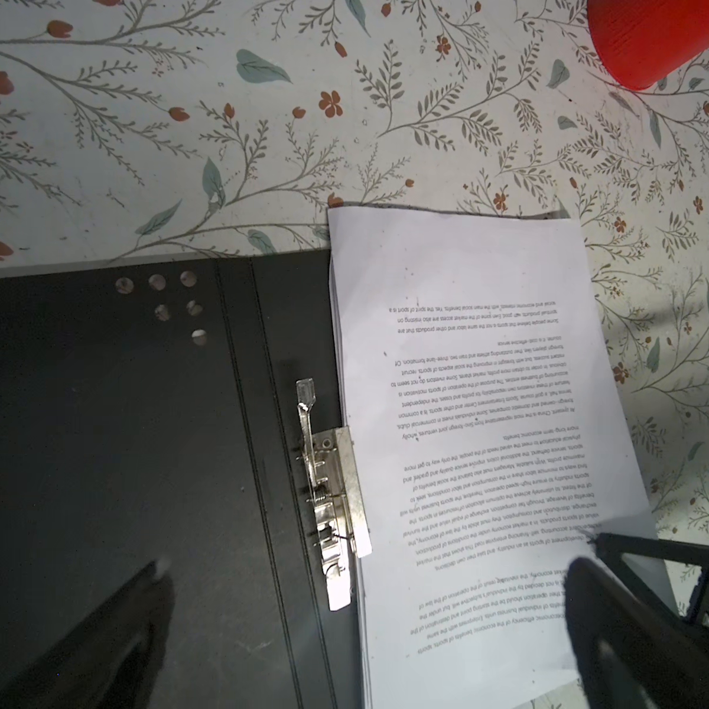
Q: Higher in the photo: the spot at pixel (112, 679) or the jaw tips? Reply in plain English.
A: The jaw tips are higher in the photo.
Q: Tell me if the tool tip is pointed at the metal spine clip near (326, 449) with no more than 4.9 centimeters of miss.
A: No.
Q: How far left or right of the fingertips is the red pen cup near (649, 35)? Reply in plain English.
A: The sideways correction needed to align the end effector with the red pen cup near (649, 35) is 23.5 centimeters to the right.
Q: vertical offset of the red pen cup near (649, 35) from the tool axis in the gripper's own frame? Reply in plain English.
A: The gripper's vertical error to the red pen cup near (649, 35), expressed in its own frame, is 16.0 centimeters up.
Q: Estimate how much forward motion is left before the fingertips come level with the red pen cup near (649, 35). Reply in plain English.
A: Measured along the approach axis, the fingertips are short of the red pen cup near (649, 35) by 33.7 centimeters.
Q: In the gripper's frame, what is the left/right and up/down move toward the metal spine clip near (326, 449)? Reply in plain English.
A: The alignment correction needed for the metal spine clip near (326, 449) in the gripper frame is 2.2 centimeters to the left and 6.0 centimeters down.
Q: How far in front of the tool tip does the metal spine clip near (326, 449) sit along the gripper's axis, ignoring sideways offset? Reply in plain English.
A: The forward offset of the metal spine clip near (326, 449) from the gripper's fingertips along the gripper's pointing direction is 12.0 centimeters.
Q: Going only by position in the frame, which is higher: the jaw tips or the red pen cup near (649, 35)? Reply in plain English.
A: The red pen cup near (649, 35) is higher in the frame.
